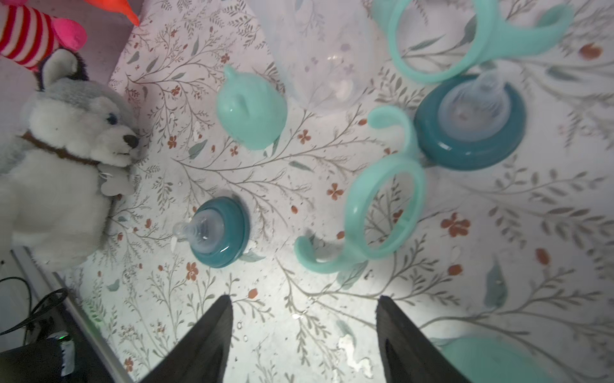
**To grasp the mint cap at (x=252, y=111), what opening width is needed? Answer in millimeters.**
69 mm.

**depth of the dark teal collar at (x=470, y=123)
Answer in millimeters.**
142 mm.

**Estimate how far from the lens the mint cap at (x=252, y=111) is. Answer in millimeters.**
197 mm.

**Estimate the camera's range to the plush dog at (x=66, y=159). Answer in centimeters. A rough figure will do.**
26 cm.

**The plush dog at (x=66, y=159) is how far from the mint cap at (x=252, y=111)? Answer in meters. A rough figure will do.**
0.25 m.

